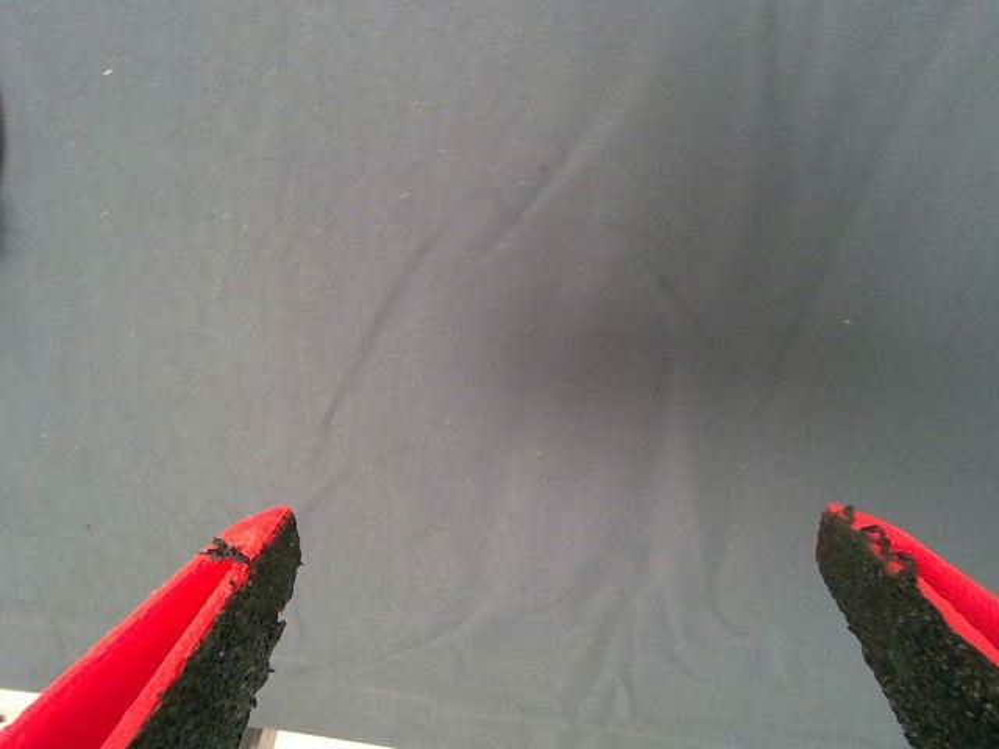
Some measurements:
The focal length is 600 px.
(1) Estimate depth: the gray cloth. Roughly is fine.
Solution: About 23 cm
